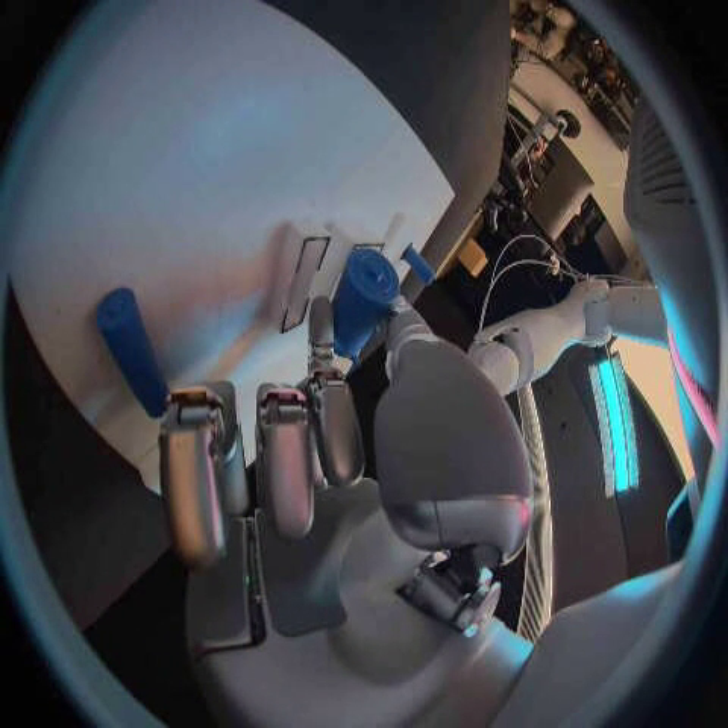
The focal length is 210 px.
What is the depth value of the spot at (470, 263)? About 67.1 inches
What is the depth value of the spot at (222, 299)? About 3.3 inches
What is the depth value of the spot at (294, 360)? About 7.8 inches
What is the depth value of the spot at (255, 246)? About 3.2 inches
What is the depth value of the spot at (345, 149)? About 3.2 inches
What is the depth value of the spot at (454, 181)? About 8.5 inches
